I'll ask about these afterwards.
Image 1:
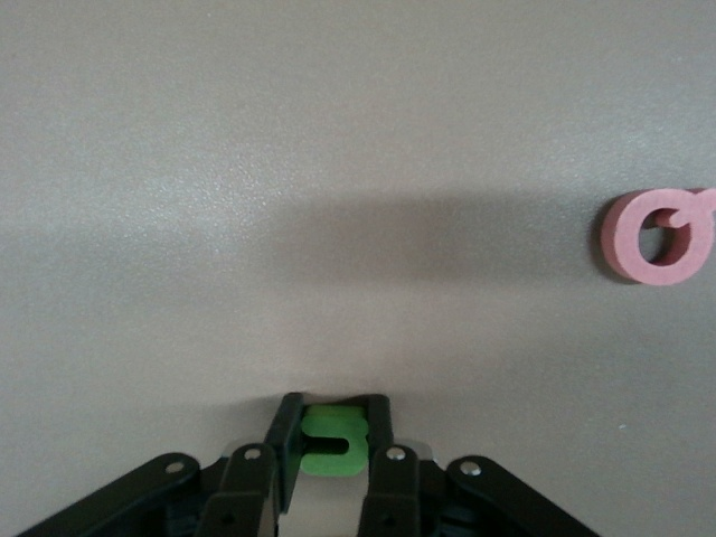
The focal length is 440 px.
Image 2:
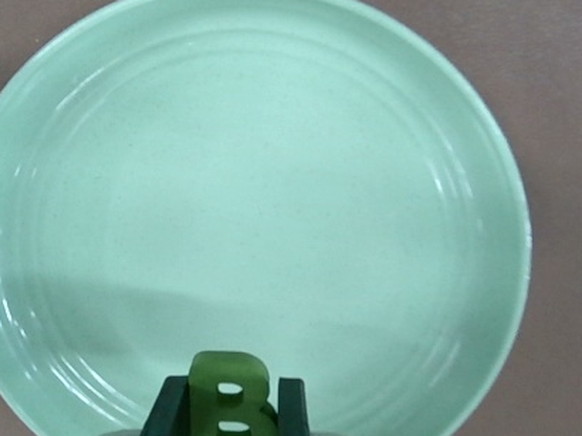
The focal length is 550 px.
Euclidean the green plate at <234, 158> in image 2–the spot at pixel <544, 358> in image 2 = 15.2 cm
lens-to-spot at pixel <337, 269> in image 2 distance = 21.0 cm
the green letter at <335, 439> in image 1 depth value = 15.8 cm
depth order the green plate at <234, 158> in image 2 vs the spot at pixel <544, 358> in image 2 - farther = the spot at pixel <544, 358> in image 2
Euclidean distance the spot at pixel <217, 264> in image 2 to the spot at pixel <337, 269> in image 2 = 4.5 cm
